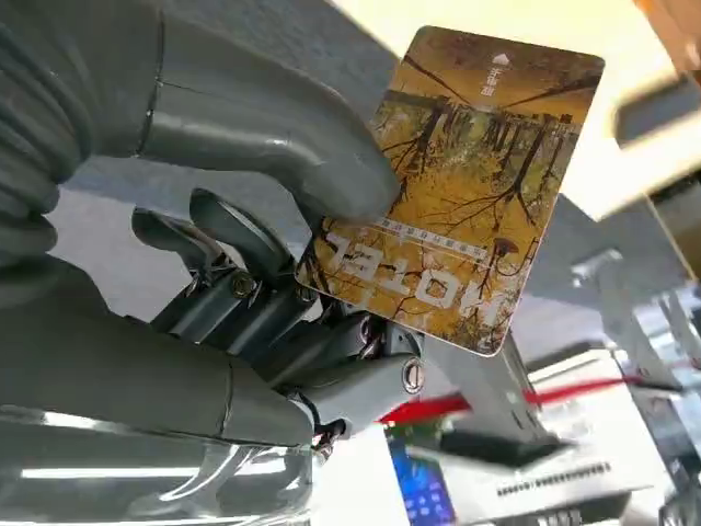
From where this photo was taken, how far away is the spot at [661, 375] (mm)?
2883 millimeters

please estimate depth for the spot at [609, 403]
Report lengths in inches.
258.6 inches

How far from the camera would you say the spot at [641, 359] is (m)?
2.939 meters

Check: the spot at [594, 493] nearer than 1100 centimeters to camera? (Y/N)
Y

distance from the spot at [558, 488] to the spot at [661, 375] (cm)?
477.8 centimeters

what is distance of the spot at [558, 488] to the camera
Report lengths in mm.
6737 millimeters

